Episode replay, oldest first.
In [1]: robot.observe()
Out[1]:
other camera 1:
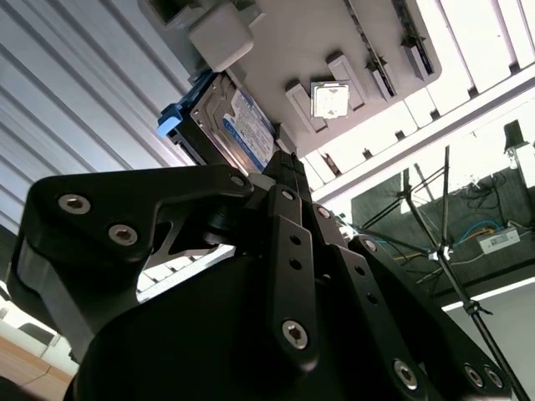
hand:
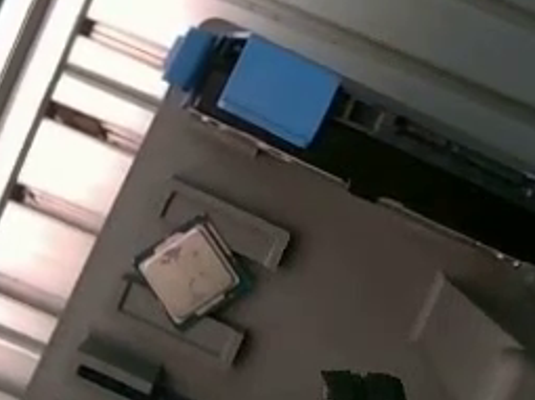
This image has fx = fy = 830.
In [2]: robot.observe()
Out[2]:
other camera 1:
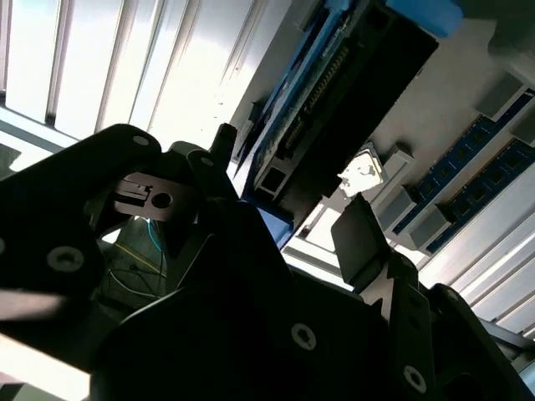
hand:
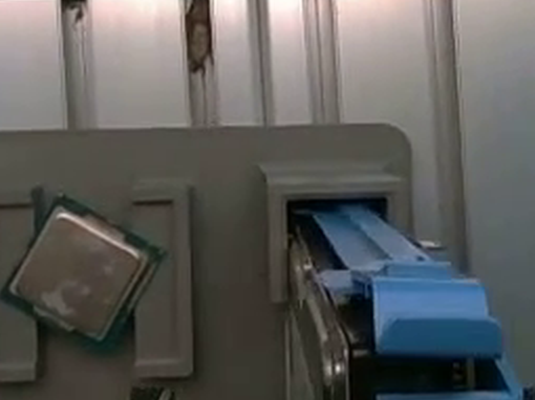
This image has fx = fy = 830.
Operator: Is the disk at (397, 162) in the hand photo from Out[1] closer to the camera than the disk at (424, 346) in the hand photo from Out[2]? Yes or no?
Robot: No
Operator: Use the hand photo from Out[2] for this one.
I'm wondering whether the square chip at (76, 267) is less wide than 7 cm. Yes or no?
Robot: Yes
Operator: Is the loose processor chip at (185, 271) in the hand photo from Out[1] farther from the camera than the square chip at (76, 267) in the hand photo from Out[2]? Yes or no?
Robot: Yes
